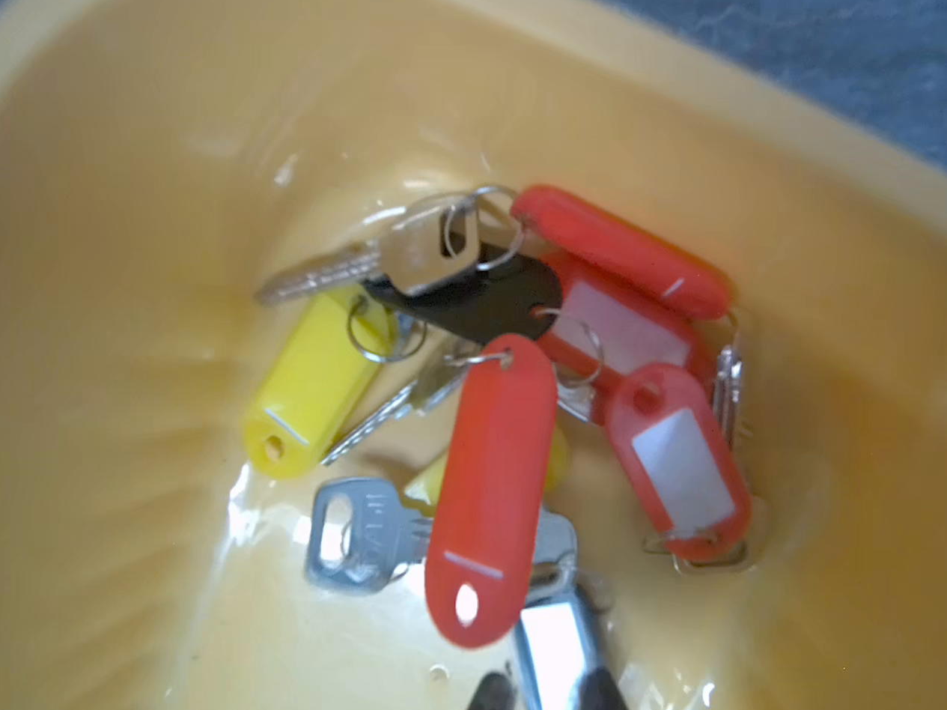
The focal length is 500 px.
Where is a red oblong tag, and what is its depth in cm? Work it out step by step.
Position in the image: (569, 221)
Endpoints: (519, 194), (729, 307)
Span in pixels = √((729 - 519)² + (307 - 194)²) = 238 px
Actual span ≈ 4.9 cm
Depth = focal length × actual span / span in pixels = 500 × 4.9 / 238 = 10.3 cm
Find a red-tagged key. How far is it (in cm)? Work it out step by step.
Position in the image: (489, 505)
Endpoints: (442, 483), (541, 499)
Span in pixels = √((541 - 442)² + (499 - 483)²) = 100 px
Actual span ≈ 1.8 cm
Depth = focal length × actual span / span in pixels = 500 × 1.8 / 100 = 9.0 cm
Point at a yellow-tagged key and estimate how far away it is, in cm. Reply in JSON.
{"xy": [319, 377], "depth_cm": 12.0}
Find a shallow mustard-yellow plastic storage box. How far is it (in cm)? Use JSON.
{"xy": [109, 680], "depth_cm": 12.5}
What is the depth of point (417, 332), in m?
0.12
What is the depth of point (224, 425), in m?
0.12
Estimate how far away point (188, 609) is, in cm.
13.3
